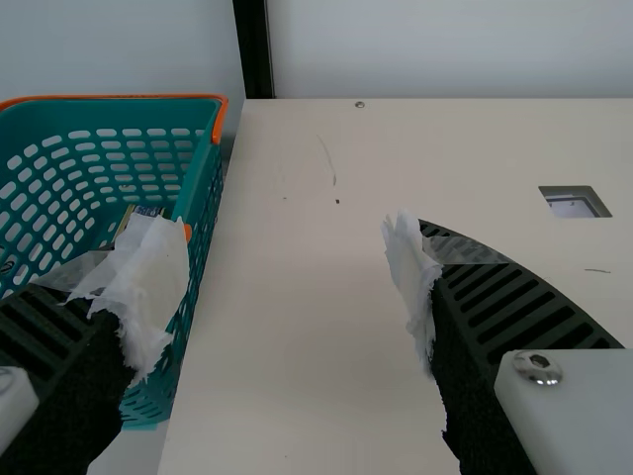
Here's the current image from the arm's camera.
* **the spot at pixel (454, 333) distance from viewpoint (cm):** 8.4
* **the spot at pixel (172, 80) range from camera (cm):** 55.5
* **distant one of the spot at pixel (330, 86), the spot at pixel (444, 133):** spot at pixel (330, 86)
* **depth reading for the spot at pixel (625, 139) (cm):** 47.2
* **the spot at pixel (316, 24) range from camera (cm):** 49.6
* **distance camera to the spot at pixel (291, 111) (cm):** 50.6
